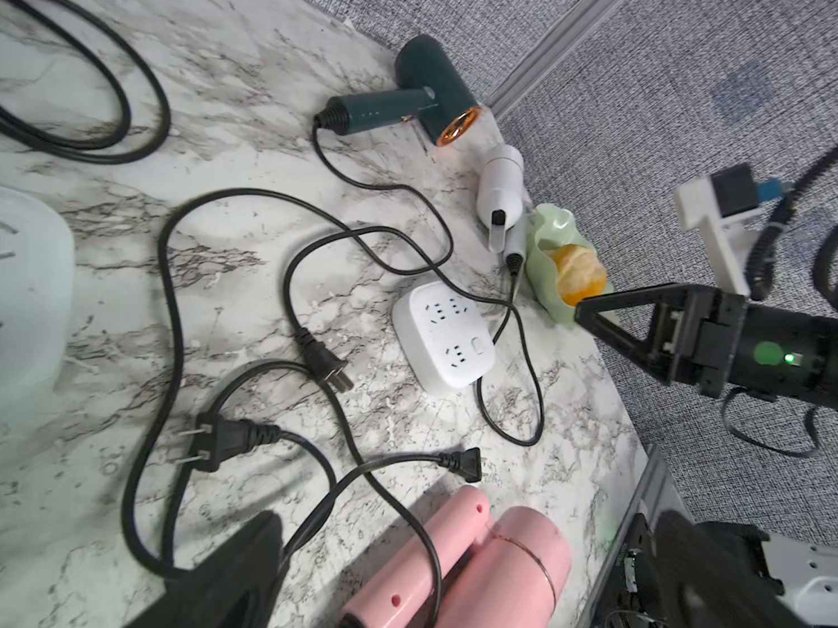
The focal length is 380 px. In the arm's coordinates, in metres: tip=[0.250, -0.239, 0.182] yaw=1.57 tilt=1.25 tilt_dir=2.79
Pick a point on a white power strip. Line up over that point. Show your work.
White power strip: pixel (443, 332)
Spot straight below the gripper: (221, 569)
Offset right in the picture ≈ 0.117 m
Offset up in the picture ≈ 0.173 m
Picture right, in the arm's axes = (cos(yaw), sin(yaw)) = (cos(1.57), sin(1.57)) = (0.001, 1.000)
Picture up, in the arm's axes = (-sin(yaw), cos(yaw)) = (-1.000, 0.001)
Move = offset right × picture right + offset up × picture up = 0.117 × (0.001, 1.000) + 0.173 × (-1.000, 0.001) = (-0.173, 0.117) m
Goal = tip + move = (0.250, -0.239) + (-0.173, 0.117) = (0.077, -0.122) m
Length of the move = √((-0.173)² + 0.117²) = 0.209 m
Already lined up (within 0.02 m)? 0.209 ≥ 0.02, so no
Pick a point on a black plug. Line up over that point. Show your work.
Black plug: pixel (326, 365)
Spot straight below the gripper: (221, 569)
Offset right in the picture ≈ 0.023 m
Offset up in the picture ≈ 0.110 m
Picture right, in the arm's axes = (cos(yaw), sin(yaw)) = (cos(1.57), sin(1.57)) = (0.001, 1.000)
Picture up, in the arm's axes = (-sin(yaw), cos(yaw)) = (-1.000, 0.001)
Move = offset right × picture right + offset up × picture up = 0.023 × (0.001, 1.000) + 0.110 × (-1.000, 0.001) = (-0.110, 0.023) m
Goal = tip + move = (0.250, -0.239) + (-0.110, 0.023) = (0.140, -0.216) m
Length of the move = √((-0.110)² + 0.023²) = 0.112 m
Already lined up (within 0.02 m)? 0.112 ≥ 0.02, so no
